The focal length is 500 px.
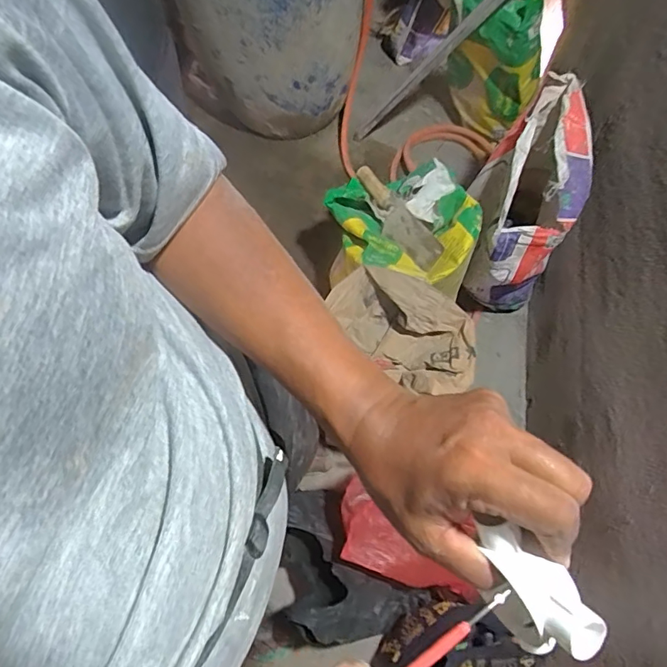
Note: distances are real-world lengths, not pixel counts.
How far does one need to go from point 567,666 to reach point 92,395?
3.302 feet

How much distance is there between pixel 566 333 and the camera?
1092 mm

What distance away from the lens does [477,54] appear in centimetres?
122.1

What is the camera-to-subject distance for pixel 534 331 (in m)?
1.323

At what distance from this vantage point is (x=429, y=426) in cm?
28.0

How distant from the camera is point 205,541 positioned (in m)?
0.255

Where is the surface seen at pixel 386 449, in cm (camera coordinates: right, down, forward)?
(3.0, 6.6, 28.6)

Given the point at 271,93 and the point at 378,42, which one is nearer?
the point at 271,93

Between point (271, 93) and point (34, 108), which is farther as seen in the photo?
point (271, 93)

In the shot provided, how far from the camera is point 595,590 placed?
80.1cm

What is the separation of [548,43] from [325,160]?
76.3 cm

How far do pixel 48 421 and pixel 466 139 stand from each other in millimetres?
1560

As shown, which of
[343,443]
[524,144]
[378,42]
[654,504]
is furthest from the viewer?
[378,42]

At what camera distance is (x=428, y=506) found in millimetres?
266

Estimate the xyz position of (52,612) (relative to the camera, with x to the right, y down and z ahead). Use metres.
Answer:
(-0.111, 0.110, 0.199)

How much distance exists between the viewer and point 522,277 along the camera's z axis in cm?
105.2

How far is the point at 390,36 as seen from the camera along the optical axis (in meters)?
1.581

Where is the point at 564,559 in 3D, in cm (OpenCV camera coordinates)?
(11.8, 11.5, 25.6)

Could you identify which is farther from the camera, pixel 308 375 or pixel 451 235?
pixel 451 235

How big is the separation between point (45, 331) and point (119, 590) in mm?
128

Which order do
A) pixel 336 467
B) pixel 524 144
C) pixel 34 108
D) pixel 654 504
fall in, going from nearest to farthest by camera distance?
pixel 34 108, pixel 654 504, pixel 524 144, pixel 336 467

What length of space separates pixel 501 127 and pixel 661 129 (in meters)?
0.617

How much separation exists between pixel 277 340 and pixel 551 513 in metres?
0.183
